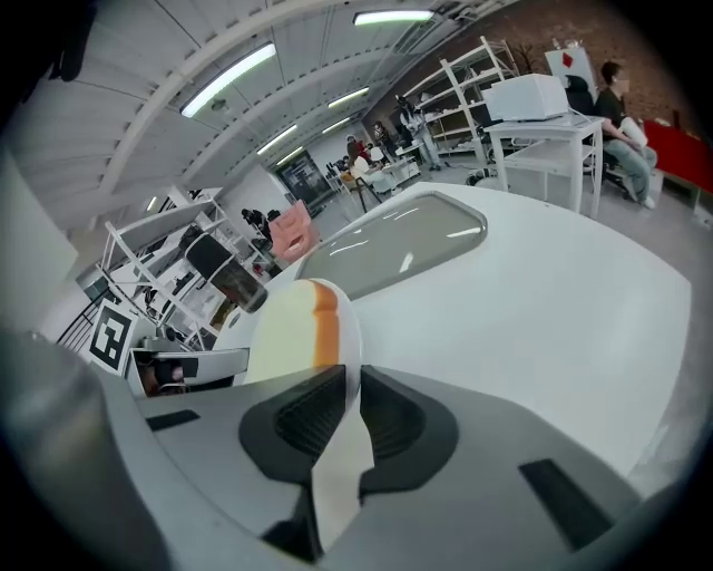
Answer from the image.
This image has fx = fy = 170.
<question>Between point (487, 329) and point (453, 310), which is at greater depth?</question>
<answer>Point (453, 310)</answer>
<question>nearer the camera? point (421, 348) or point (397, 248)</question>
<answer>Point (421, 348)</answer>
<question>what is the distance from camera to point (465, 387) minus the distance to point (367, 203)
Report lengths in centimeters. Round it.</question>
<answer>Roughly -343 cm</answer>
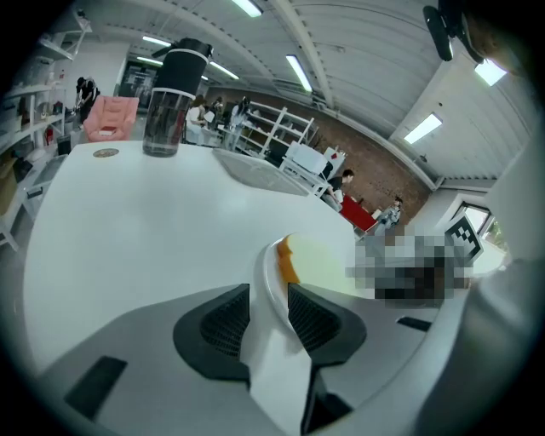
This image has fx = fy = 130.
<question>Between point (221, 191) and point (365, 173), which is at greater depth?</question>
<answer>Point (365, 173)</answer>
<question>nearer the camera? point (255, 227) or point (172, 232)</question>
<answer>Point (172, 232)</answer>
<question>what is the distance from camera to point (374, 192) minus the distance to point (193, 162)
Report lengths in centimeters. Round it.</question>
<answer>Roughly 304 cm</answer>
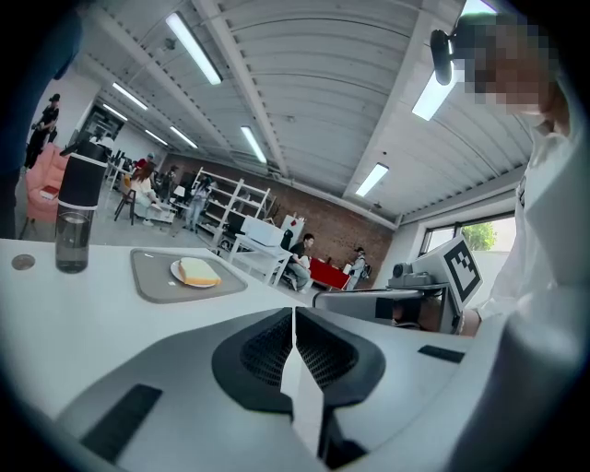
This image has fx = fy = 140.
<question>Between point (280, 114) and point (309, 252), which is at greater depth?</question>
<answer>Point (309, 252)</answer>
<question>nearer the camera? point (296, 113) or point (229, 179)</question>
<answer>Point (296, 113)</answer>
